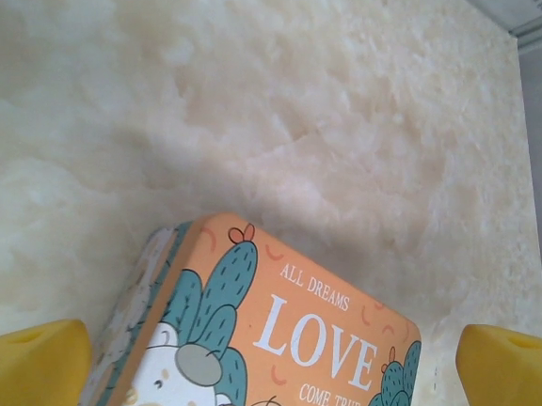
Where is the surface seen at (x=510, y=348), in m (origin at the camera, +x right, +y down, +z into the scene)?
(0.050, 0.030, 0.075)

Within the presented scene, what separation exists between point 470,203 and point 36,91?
45.7 cm

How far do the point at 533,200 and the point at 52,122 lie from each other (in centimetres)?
65.9

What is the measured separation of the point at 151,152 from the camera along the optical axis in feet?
0.730

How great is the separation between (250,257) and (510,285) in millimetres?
473

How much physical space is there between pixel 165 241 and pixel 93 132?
75 mm

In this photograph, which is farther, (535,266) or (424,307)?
(535,266)

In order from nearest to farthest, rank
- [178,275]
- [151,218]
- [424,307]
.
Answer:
[178,275], [151,218], [424,307]

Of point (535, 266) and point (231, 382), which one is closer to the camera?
point (231, 382)

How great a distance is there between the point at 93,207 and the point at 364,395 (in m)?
0.181

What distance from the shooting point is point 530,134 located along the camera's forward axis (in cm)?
65.4

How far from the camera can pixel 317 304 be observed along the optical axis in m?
0.189

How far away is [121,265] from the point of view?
8.05 inches

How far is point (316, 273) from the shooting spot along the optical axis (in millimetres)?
192

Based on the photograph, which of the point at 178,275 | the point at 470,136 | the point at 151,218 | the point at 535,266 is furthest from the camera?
the point at 535,266

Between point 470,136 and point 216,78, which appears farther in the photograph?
point 470,136

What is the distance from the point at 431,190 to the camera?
1.326 feet

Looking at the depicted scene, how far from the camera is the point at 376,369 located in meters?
0.210

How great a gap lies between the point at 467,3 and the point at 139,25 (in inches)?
19.50

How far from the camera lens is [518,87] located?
601 millimetres

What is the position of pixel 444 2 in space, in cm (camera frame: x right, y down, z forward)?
(22.6, -26.1, 48.0)

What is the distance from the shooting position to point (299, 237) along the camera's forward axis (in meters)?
0.284

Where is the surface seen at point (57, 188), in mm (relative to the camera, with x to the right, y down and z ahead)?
(-110, -8, 190)
